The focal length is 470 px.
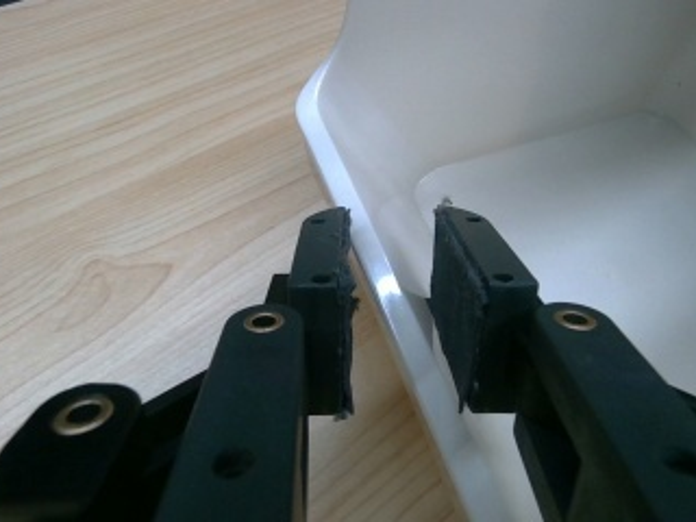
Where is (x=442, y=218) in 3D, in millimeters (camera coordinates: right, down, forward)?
(21, -9, 105)

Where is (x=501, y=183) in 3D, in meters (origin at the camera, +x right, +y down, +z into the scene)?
(0.061, -0.030, 0.185)

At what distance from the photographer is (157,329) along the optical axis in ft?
0.491

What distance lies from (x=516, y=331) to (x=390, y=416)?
2.67 inches

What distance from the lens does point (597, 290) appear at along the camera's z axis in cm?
16.1

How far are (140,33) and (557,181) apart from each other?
0.205m

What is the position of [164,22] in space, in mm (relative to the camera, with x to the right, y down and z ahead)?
(-91, -118, 235)

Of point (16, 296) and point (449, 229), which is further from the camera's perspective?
point (16, 296)

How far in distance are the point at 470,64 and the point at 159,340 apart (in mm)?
138

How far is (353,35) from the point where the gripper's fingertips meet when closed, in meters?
0.074

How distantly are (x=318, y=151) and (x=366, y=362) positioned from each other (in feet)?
0.212

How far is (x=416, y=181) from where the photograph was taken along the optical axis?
0.603 ft

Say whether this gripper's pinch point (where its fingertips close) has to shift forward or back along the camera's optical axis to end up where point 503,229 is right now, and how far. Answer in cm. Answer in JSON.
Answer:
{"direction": "forward", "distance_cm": 6.2}

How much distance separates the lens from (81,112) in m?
0.201

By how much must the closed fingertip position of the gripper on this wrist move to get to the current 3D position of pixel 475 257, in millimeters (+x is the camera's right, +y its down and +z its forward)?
(11, -3, -24)

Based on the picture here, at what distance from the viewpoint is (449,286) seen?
0.319ft

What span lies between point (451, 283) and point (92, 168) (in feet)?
0.507

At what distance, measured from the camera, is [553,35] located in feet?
0.538

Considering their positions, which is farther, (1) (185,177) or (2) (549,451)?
(1) (185,177)

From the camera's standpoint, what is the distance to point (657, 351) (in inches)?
5.76

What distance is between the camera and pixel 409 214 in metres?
0.171

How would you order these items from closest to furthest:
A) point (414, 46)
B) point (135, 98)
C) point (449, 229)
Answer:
1. point (449, 229)
2. point (414, 46)
3. point (135, 98)

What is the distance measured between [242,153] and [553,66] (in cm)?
12.4

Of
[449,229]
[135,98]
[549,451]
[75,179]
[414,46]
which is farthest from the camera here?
[135,98]

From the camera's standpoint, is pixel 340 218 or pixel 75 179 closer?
pixel 340 218

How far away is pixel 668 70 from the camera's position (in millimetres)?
192

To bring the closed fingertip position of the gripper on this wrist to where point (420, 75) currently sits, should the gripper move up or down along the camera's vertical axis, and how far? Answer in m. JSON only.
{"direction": "up", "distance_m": 0.065}
